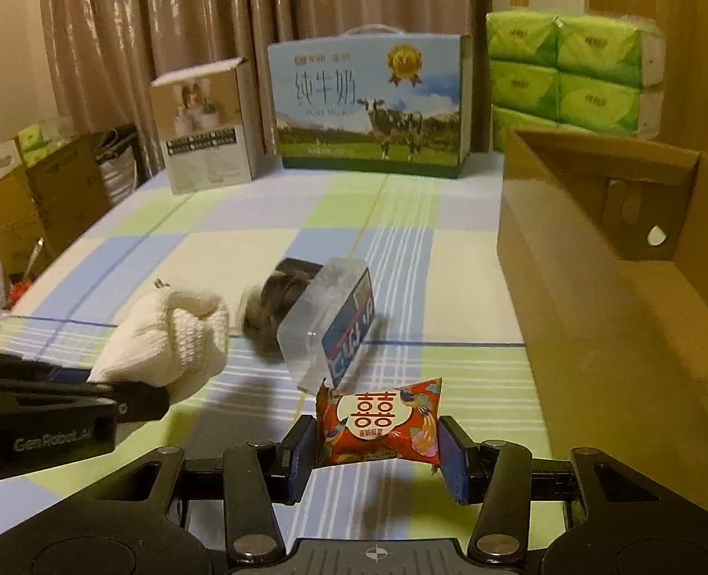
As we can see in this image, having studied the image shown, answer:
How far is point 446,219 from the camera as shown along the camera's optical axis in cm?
45.0

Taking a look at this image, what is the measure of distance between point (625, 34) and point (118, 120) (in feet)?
5.841

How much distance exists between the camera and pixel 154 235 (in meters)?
0.491

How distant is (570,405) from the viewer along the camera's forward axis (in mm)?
181

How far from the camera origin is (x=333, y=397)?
147 millimetres

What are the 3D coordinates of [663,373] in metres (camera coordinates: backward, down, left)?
(-0.098, 0.024, -0.093)

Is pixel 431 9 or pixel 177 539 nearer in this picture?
pixel 177 539

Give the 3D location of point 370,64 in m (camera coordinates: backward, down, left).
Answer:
(-0.491, -0.296, -0.018)

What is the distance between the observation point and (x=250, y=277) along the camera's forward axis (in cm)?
38.7

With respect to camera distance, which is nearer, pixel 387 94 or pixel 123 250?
pixel 123 250

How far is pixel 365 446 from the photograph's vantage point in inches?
5.13

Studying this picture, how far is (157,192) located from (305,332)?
1.720 ft

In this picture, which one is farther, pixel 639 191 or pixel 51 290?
pixel 51 290

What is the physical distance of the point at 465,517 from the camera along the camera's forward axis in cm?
18.4

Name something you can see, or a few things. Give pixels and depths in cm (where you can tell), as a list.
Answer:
- small printed box (205, 126): 54.0 cm
- open cardboard box (627, 298): 12.3 cm
- milk carton box (372, 106): 52.5 cm
- red snack packet (380, 422): 13.6 cm
- clear plastic case (330, 325)

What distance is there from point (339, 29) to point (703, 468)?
149.5 centimetres

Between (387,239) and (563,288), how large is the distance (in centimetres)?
24.5

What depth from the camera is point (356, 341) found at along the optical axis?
11.08 inches
